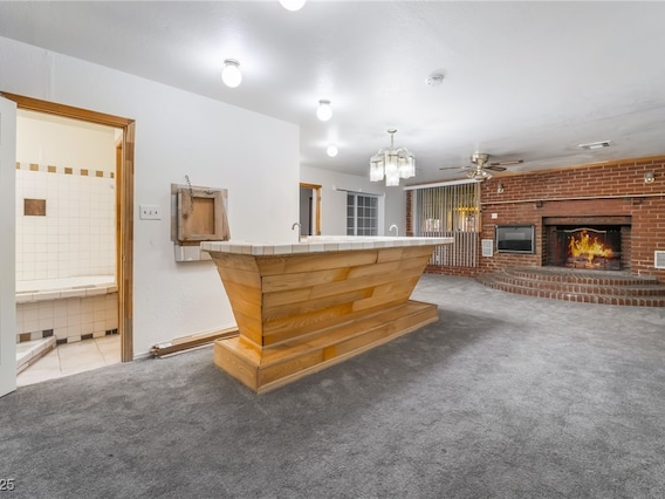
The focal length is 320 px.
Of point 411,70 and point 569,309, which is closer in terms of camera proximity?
point 411,70

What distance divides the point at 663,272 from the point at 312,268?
6.43 meters

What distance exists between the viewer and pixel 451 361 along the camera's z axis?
255 centimetres

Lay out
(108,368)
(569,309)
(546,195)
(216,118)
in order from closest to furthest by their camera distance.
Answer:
1. (108,368)
2. (216,118)
3. (569,309)
4. (546,195)

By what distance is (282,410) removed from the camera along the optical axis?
1806 mm

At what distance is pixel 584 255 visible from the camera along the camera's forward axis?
655cm

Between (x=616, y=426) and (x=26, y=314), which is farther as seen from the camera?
(x=26, y=314)

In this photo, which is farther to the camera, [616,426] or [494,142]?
[494,142]

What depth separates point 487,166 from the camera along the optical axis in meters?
5.05

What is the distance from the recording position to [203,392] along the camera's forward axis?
2013 mm

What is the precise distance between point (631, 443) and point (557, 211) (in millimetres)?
5826

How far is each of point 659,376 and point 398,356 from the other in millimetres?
1782

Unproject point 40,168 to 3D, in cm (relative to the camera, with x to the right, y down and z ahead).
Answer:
(-308, -86, 329)

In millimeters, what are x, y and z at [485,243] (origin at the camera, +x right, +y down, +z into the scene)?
(3407, -144, 7279)

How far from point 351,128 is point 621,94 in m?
2.53

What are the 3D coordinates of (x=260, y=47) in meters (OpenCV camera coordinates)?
(-0.49, -1.38, 2.18)

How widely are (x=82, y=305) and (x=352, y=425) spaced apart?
294cm

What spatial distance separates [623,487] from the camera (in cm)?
131

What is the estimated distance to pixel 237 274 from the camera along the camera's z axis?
2.11 meters

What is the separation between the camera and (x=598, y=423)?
1.74 metres

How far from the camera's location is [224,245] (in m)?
2.04

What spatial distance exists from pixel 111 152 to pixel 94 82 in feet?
5.33

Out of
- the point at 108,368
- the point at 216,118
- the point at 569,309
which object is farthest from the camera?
the point at 569,309
